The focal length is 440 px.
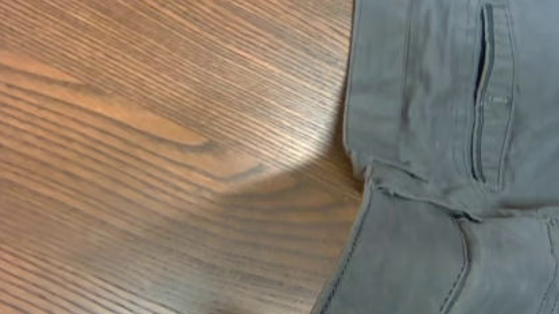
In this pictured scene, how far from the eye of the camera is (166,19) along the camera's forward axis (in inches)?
12.11

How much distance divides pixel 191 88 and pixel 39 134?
10.7 centimetres

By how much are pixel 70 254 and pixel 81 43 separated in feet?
0.472

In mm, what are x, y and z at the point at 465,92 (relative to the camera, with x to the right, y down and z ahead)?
(136, -47, 317)

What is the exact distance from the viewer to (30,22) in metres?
0.304

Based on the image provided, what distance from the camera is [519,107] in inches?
12.52

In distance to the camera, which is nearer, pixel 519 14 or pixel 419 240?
pixel 419 240

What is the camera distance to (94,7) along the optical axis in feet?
1.002

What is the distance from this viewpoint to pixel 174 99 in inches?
12.13

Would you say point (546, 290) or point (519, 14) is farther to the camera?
point (519, 14)

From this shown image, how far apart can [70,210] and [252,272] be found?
13.3cm

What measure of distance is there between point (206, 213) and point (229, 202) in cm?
1.8

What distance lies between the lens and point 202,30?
30.9 cm

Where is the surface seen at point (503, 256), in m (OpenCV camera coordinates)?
(0.158, 0.070, 0.297)

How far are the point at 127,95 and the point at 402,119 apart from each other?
0.192m

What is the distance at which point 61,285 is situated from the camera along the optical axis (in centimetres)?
30.6

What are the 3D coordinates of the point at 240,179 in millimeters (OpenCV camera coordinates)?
(-27, 17, 310)

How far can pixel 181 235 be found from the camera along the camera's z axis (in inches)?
12.16

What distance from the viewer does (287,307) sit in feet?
1.026

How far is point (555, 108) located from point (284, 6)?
214 mm
